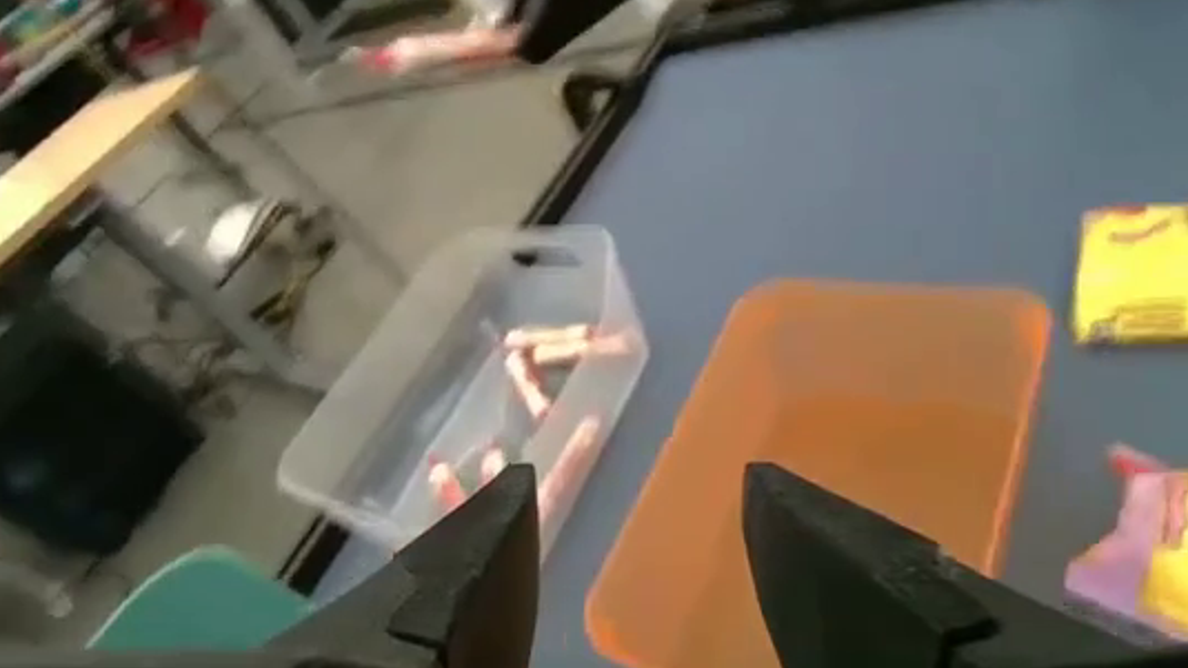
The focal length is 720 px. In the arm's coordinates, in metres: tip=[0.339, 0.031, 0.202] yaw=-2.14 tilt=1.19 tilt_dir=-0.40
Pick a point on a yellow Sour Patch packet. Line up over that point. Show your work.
Yellow Sour Patch packet: pixel (1175, 278)
Where the gripper would land: below the picture
Error right in the picture ≈ 0.194 m
Error up in the picture ≈ 0.186 m
Picture right, in the arm's axes = (cos(yaw), sin(yaw)) = (cos(-2.14), sin(-2.14)) = (-0.539, -0.842)
Picture up, in the arm's axes = (-sin(yaw), cos(yaw)) = (0.842, -0.539)
Move = error right × picture right + error up × picture up = 0.194 × (-0.539, -0.842) + 0.186 × (0.842, -0.539) = (0.052, -0.264) m
New position = tip + move = (0.339, 0.031) + (0.052, -0.264) = (0.391, -0.233) m
Length of the move = √(0.052² + (-0.264)²) = 0.269 m
Lined up before the move (within 0.02 m)? 0.269 ≥ 0.02, so no
